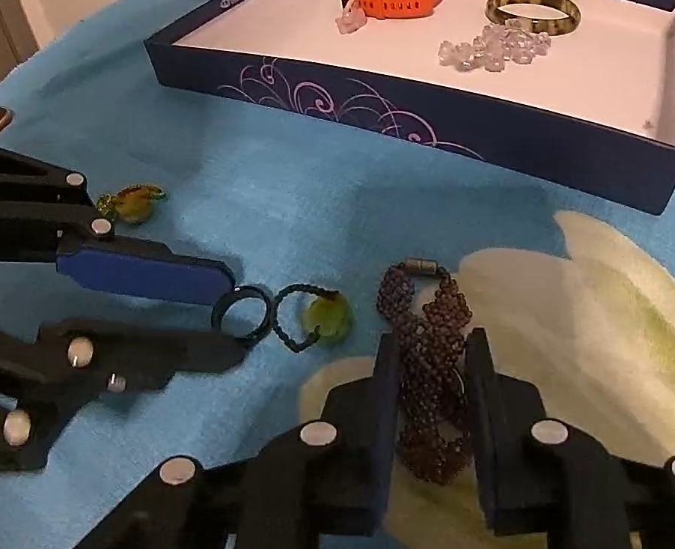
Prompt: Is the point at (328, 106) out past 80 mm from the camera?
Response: Yes.

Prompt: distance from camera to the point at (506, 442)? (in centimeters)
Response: 7.8 cm.

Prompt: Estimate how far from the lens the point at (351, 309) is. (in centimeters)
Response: 14.3 cm.

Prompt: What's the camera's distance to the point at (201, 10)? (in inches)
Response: 10.7 in.

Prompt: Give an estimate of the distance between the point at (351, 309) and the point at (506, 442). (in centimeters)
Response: 7.3 cm.

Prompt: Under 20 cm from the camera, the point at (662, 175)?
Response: Yes.

